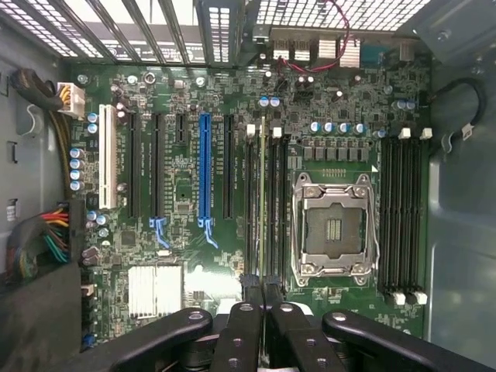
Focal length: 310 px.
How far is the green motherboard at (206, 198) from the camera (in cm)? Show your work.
Physical size ≈ 26.3 cm
Opposite edges: (86, 200), (384, 196)
Apparent size = √((384 - 86)² + (200 - 196)²) = 298 px
Distance from the camera = focal length × physical size / apparent size = 310 × 26.3 / 298 = 27.4 cm
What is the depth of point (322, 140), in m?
0.275
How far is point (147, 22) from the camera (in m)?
0.193
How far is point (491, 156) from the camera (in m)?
0.218
